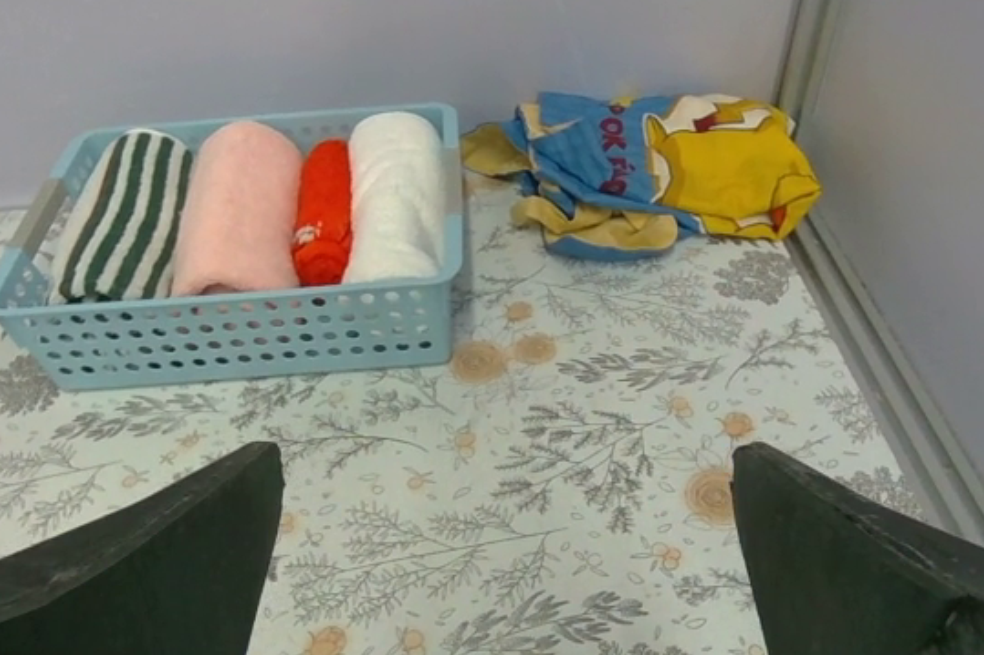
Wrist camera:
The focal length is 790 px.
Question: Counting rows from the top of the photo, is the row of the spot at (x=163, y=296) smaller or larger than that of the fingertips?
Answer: The row number is smaller for the spot at (x=163, y=296).

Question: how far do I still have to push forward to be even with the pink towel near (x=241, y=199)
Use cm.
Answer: About 34.4 cm.

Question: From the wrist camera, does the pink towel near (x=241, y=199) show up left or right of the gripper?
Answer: Confirmed: left.

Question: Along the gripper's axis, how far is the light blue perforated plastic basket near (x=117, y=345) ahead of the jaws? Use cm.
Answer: Still 24.4 cm.

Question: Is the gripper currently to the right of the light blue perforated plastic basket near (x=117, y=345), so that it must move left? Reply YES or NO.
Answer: YES

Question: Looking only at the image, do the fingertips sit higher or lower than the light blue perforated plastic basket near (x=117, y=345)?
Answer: The fingertips are lower in the image.

